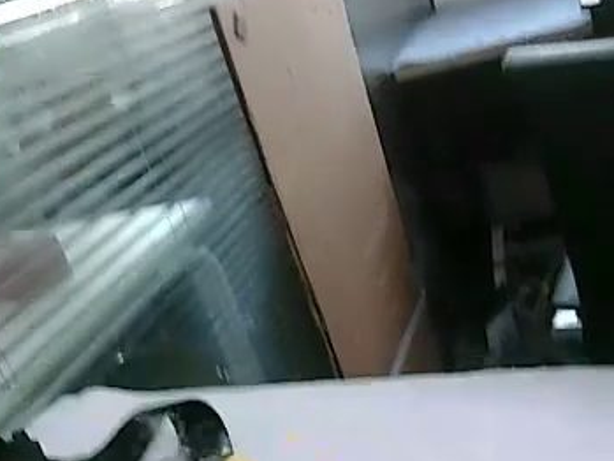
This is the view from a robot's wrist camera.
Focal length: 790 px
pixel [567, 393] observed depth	52 cm.
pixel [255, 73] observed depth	123 cm.
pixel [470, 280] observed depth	196 cm.
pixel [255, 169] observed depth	128 cm.
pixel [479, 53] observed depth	172 cm.
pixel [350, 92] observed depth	154 cm.
